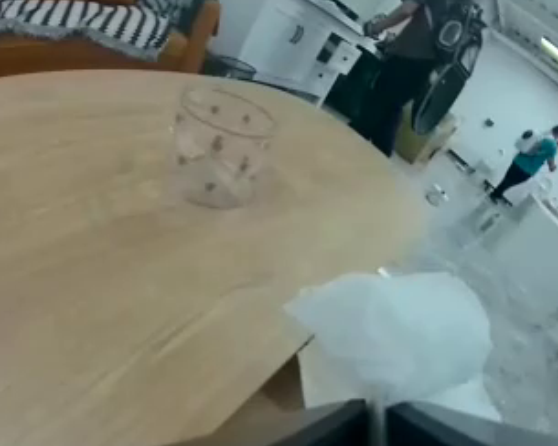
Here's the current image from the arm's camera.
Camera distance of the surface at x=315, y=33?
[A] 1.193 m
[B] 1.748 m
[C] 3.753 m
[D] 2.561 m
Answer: B
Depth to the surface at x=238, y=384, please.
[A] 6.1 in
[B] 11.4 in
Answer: A
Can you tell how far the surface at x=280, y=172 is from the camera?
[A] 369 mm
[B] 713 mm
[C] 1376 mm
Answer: A
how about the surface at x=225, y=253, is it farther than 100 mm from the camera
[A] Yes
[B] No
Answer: A
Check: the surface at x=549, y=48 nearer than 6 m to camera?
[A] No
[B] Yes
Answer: B
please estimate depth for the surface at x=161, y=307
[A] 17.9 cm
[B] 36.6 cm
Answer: A
